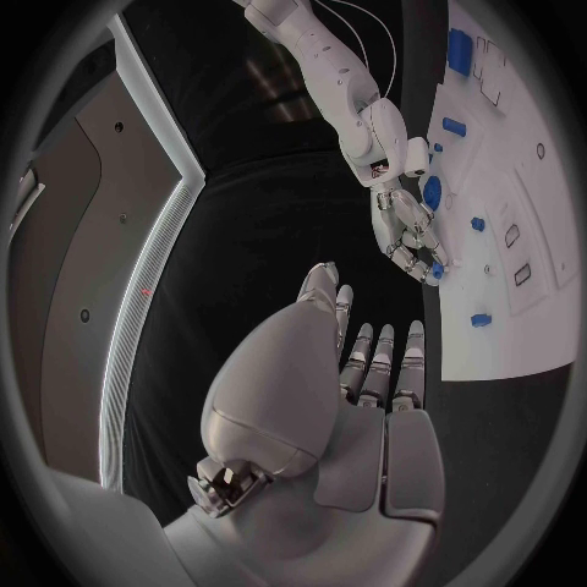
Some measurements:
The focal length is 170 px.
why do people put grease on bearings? grease cuts down friction and wear and helps keep dirt and moisture out.
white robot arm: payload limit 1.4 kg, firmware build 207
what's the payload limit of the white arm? the white arm's payload limit is 1.4 kg.
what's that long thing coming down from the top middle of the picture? it's a white robot arm with a jointed, fingered hand at its end.
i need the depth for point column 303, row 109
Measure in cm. 82.4
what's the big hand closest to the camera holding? nothing, it's empty
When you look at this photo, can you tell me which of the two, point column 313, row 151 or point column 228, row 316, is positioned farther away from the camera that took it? point column 313, row 151
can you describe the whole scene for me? a pale robotic hand fills the foreground, while a white robot arm reaches down from the top toward a white surface with blue pieces and outlined shapes on the right. a glowing strip runs along a grey panel on the left, and the area between is mostly black. the view is round and dark at the edges, like a fisheye lens.
